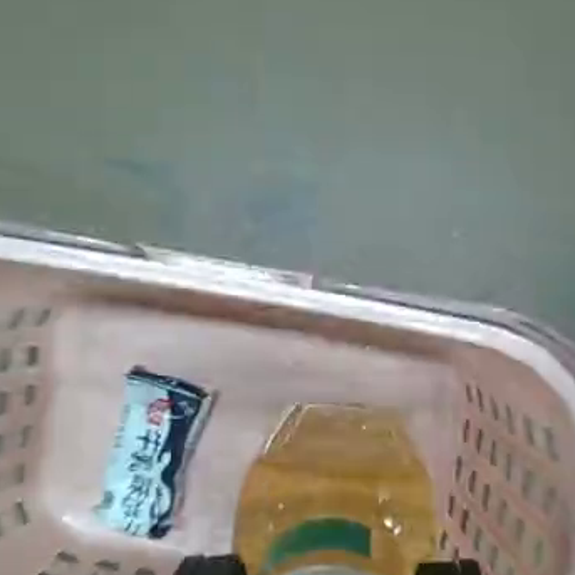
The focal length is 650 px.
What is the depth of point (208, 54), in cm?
35.3
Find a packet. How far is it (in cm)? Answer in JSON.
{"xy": [150, 453], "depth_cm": 35.7}
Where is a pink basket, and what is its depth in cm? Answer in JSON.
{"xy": [389, 317], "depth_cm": 21.0}
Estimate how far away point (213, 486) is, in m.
0.38
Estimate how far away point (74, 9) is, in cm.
34.7
